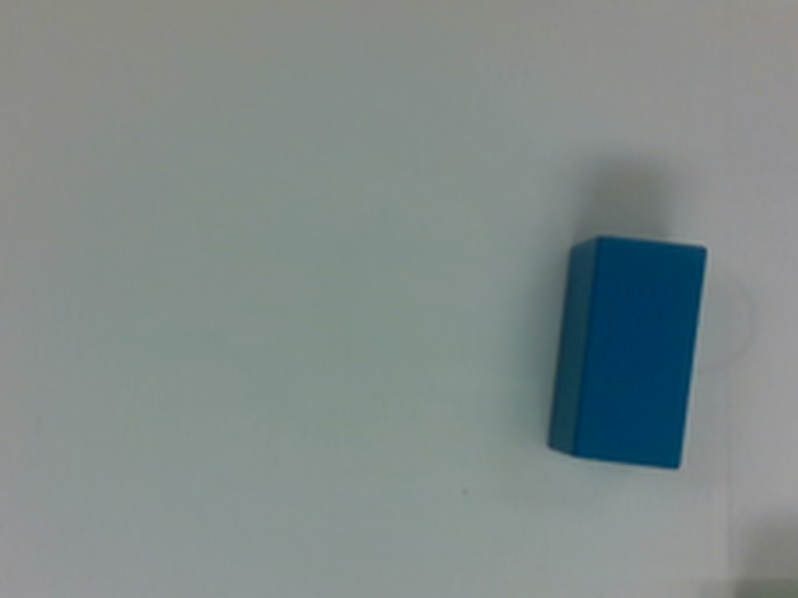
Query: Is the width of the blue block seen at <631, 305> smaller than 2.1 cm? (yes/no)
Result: no
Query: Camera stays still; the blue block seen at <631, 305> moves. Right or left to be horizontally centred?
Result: left
